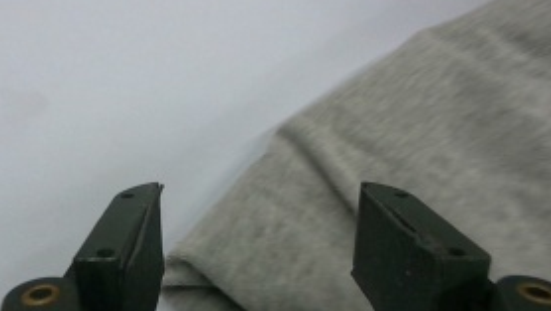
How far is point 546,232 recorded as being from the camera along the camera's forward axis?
0.17m

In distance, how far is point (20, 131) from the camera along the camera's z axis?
169 millimetres

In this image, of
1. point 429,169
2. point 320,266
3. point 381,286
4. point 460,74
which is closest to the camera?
point 381,286

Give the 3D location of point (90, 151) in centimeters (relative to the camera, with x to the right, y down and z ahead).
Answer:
(-7.5, -0.2, 16.8)

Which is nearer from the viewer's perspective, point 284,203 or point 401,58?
point 284,203

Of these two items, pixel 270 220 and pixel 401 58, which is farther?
pixel 401 58

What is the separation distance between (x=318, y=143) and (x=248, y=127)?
0.03 m

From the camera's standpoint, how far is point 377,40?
239 millimetres

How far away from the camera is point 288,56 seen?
0.22 metres

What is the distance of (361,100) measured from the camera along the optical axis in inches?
7.78

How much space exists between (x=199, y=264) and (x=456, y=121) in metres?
0.13

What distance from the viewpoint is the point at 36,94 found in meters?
0.18

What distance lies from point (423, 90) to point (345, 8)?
0.08 meters

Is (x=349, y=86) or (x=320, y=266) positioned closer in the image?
(x=320, y=266)

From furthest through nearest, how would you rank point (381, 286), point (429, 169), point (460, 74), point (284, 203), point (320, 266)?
point (460, 74) → point (429, 169) → point (284, 203) → point (320, 266) → point (381, 286)

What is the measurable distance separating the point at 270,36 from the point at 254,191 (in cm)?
10.4

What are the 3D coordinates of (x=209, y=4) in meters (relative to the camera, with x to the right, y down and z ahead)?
(-0.037, -0.083, 0.240)

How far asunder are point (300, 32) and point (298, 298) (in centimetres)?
15.7

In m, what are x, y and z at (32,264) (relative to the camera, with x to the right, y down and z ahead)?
(-0.083, 0.037, 0.136)

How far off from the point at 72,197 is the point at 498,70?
200 mm

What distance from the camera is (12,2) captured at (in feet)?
0.72

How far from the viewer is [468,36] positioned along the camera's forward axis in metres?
0.23

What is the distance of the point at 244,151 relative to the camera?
17.9 centimetres
